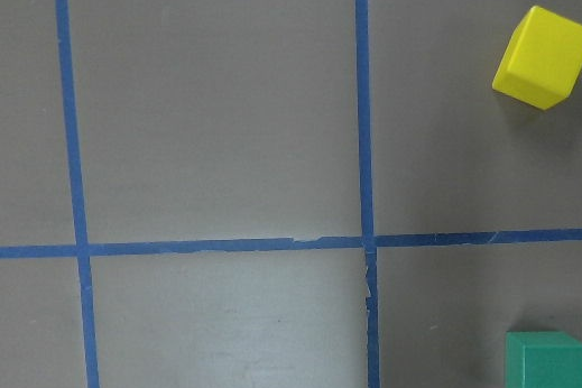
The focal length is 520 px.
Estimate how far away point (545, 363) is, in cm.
39.3
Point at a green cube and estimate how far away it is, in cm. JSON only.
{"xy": [544, 360], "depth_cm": 39.3}
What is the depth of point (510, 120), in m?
0.424
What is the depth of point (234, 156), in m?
0.427
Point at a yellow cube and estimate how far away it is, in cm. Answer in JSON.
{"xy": [544, 57], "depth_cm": 36.8}
